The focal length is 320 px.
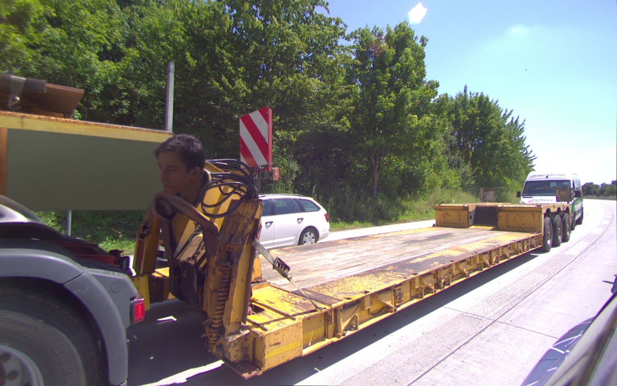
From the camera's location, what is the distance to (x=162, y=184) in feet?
6.36

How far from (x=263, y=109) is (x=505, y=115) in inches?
1770

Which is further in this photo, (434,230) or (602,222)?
(602,222)

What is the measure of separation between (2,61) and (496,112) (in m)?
40.8

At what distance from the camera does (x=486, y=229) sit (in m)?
8.30

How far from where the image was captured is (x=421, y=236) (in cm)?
682

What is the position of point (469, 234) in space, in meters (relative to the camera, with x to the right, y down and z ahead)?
(3.68, 0.97, 7.10)

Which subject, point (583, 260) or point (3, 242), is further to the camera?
point (583, 260)

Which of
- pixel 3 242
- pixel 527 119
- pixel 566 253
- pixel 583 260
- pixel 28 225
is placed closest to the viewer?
pixel 3 242

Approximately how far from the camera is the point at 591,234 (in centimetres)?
1141

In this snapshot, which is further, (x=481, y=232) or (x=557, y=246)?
(x=557, y=246)

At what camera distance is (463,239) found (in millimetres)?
6494

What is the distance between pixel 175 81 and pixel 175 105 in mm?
191

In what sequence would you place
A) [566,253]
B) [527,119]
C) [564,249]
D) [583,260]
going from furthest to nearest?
[527,119] → [564,249] → [566,253] → [583,260]

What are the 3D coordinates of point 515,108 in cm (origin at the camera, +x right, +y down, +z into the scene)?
(2617, -963, 3955)

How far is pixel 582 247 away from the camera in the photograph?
8.62 metres

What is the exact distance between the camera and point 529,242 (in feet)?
22.8

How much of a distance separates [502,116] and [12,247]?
4557 cm

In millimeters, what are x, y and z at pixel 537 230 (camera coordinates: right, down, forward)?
(5549, 947, 7610)

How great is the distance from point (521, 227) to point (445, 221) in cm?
195

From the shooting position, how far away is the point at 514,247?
625 cm

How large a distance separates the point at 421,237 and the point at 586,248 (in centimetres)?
550

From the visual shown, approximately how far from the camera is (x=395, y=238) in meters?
6.62
